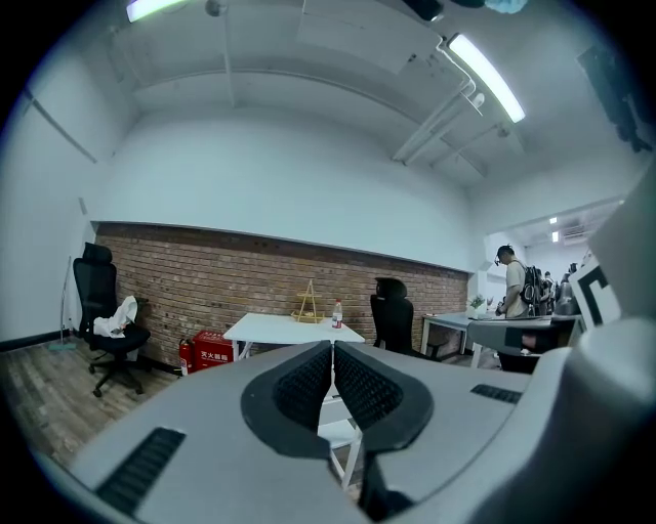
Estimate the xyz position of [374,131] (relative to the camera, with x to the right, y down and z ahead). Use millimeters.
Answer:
(581, -1712, 1593)

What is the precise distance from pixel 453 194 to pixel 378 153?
1.542 metres

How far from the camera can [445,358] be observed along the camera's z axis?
1866 mm

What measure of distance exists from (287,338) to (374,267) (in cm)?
115.8

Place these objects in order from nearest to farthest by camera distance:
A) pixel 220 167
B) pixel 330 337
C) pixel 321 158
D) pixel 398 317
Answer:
pixel 330 337
pixel 398 317
pixel 220 167
pixel 321 158

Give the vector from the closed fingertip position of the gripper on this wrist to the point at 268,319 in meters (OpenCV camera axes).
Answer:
(-0.476, 0.372, 0.997)

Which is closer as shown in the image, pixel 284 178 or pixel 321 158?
pixel 284 178

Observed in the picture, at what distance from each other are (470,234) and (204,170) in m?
3.784

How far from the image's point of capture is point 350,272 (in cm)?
153.6

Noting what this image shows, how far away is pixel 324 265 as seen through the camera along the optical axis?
57.85 inches

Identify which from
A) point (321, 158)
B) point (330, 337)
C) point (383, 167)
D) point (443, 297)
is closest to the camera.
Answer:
point (330, 337)

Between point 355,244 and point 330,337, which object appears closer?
point 330,337

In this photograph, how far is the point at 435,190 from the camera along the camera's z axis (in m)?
1.909

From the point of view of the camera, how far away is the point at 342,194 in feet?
4.755

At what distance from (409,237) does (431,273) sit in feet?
2.154

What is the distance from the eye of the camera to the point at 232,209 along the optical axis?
114.9cm

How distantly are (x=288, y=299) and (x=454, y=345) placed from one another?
2.670 meters

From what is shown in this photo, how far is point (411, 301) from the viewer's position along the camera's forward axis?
1726 millimetres

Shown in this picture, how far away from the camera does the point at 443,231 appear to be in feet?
6.106

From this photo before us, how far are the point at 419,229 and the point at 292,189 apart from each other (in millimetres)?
1508

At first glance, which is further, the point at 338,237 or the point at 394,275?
the point at 394,275

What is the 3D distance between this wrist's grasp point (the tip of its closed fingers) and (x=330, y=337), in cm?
86.1

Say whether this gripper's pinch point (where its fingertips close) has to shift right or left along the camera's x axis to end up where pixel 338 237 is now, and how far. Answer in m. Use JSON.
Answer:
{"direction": "right", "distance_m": 0.078}

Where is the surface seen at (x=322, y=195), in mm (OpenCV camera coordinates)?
(-65, -644, 1385)

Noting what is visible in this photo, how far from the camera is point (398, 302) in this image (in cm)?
104.0

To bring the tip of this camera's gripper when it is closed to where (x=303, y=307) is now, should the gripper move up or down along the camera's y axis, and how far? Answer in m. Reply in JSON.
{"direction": "down", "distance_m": 0.337}

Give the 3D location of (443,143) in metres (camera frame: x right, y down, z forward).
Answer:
(1.591, -1.692, 1.548)
